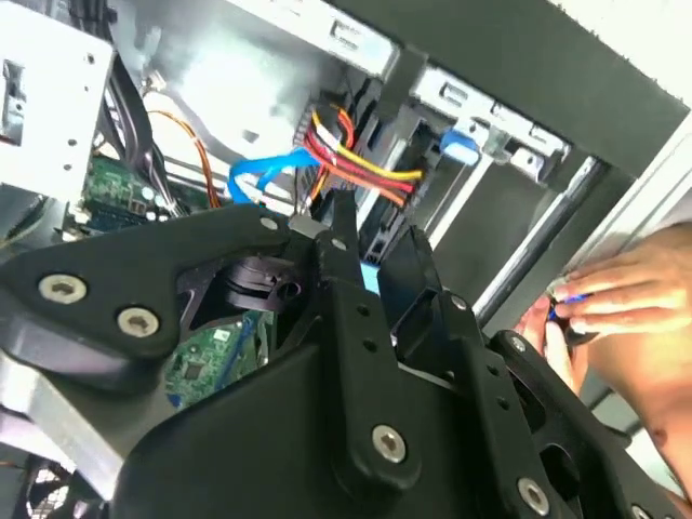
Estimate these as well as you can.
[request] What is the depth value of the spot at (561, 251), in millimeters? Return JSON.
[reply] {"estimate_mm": 212}
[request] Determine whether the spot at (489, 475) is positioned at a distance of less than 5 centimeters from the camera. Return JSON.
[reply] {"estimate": false}
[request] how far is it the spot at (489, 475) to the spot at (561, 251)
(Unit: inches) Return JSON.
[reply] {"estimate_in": 6.8}
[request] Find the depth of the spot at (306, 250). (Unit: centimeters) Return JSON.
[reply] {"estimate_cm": 11.4}
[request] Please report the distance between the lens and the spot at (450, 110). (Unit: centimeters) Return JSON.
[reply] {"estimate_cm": 16.7}
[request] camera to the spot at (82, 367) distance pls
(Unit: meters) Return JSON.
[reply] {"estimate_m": 0.062}
